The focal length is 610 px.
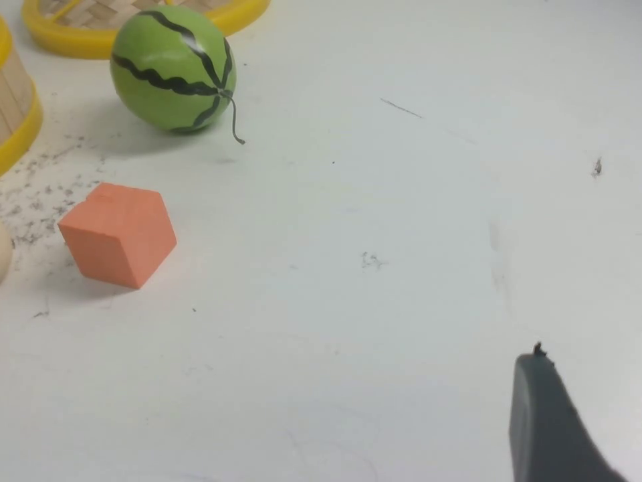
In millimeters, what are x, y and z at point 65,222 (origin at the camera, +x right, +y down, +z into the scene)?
(-121, -9, 300)

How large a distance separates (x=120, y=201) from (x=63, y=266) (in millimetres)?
53

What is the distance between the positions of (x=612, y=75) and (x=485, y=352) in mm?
272

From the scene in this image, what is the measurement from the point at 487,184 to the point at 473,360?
0.126 meters

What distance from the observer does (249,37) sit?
0.523m

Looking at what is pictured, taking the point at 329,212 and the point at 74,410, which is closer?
the point at 74,410

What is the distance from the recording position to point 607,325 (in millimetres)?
263

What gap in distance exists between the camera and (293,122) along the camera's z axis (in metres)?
0.415

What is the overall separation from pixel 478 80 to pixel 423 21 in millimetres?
113

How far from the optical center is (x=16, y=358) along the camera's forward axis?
0.285 metres

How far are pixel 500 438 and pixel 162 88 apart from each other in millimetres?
272

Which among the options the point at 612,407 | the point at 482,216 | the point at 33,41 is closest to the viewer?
the point at 612,407

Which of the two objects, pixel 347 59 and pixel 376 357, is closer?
pixel 376 357

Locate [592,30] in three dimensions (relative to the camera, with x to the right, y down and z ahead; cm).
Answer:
(21.9, -16.9, 48.0)

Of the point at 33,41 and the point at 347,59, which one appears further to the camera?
the point at 33,41

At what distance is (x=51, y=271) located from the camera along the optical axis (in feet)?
1.071

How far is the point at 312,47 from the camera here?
1.638 feet

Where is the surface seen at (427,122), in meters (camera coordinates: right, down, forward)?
(0.071, -0.078, 0.400)

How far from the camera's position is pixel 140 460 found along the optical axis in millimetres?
240

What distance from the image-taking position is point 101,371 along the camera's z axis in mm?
275

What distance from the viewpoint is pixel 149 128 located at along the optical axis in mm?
426

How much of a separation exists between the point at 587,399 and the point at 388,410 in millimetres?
80

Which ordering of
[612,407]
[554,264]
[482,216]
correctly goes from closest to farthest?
[612,407] → [554,264] → [482,216]
